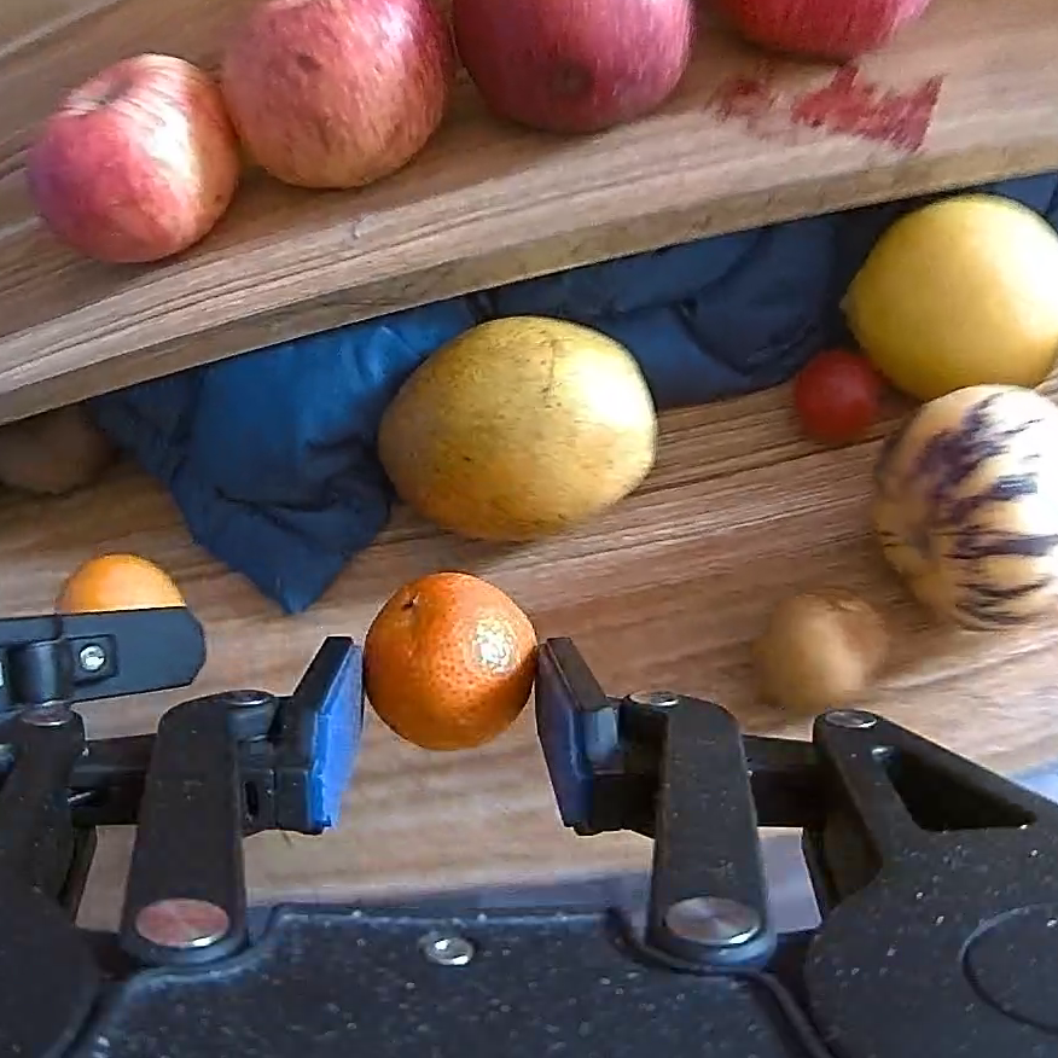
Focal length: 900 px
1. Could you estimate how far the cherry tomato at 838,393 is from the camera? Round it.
It's 22 cm away.
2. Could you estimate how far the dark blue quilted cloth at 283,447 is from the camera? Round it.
It's 24 cm away.
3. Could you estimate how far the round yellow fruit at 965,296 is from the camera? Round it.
It's 19 cm away.
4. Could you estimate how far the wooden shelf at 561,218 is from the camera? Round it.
It's 22 cm away.
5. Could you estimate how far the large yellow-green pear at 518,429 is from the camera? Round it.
It's 21 cm away.
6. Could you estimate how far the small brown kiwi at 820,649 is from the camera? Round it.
It's 17 cm away.
